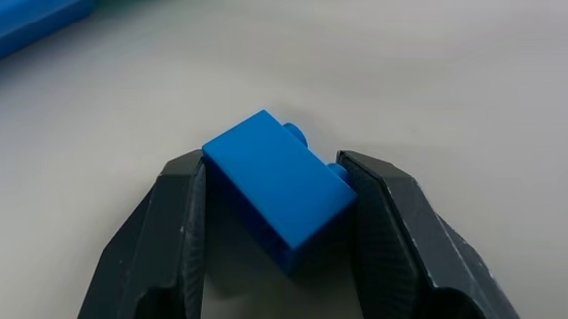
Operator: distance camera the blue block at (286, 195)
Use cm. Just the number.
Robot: 8.7
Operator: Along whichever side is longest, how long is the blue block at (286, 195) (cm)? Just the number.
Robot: 3.2
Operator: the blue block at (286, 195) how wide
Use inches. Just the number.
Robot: 0.8
